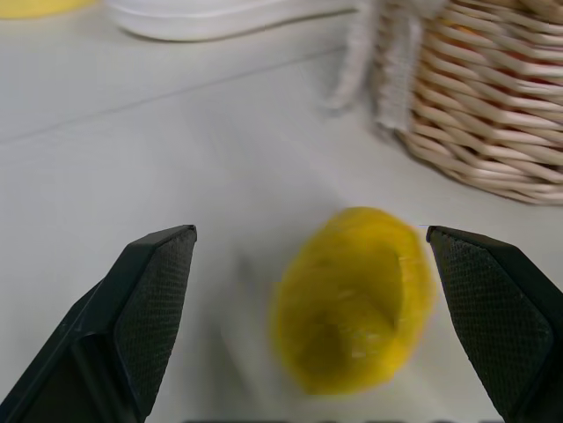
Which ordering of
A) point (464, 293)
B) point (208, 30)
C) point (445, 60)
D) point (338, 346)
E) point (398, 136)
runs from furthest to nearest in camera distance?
point (208, 30), point (398, 136), point (445, 60), point (338, 346), point (464, 293)

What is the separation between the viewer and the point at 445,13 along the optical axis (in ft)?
0.470

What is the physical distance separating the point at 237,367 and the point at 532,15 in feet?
0.553

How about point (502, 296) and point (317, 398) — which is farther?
point (317, 398)

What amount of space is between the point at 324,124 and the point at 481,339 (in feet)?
0.567

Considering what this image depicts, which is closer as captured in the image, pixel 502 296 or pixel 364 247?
pixel 502 296

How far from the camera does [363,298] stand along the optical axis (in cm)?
11.2

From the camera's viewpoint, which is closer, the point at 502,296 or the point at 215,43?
the point at 502,296

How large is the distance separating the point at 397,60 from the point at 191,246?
138mm

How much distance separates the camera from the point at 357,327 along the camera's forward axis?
0.357 feet

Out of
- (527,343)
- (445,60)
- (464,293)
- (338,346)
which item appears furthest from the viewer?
(445,60)

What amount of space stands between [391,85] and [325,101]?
0.066 metres

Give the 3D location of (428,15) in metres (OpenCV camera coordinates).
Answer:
(0.064, -0.085, 0.149)

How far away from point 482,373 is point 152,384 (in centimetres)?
7.1

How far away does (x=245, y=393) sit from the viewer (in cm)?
12.4

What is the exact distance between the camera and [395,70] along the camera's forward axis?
174 millimetres

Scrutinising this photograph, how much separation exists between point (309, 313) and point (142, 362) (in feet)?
0.189

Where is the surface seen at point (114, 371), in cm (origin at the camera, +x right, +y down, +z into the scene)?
(-2.9, 2.8, 6.1)

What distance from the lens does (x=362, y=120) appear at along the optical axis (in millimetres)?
227

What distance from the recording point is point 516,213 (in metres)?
0.179

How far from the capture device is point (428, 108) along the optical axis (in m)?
0.175

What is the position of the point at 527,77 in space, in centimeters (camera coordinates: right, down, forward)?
(9.9, -5.5, 13.9)

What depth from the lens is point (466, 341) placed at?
3.33 inches
